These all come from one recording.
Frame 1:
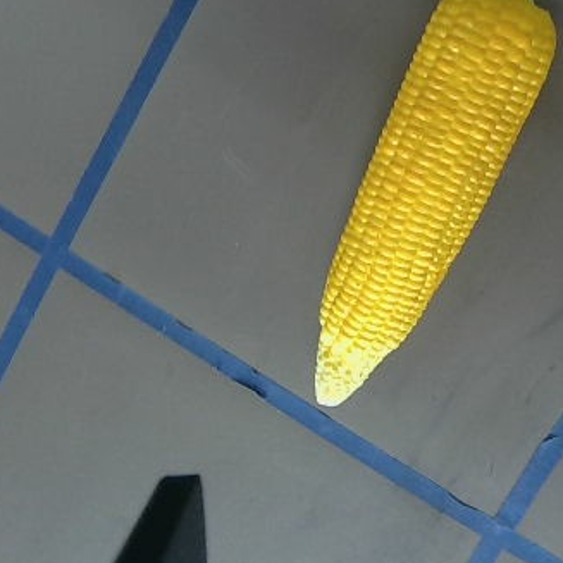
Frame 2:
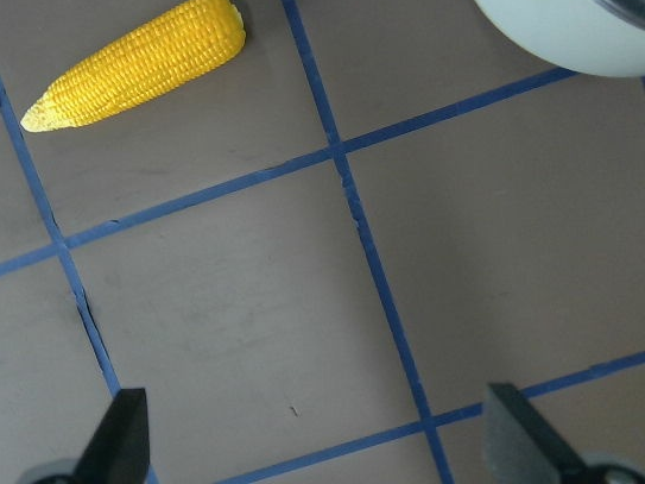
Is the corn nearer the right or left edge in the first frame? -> right
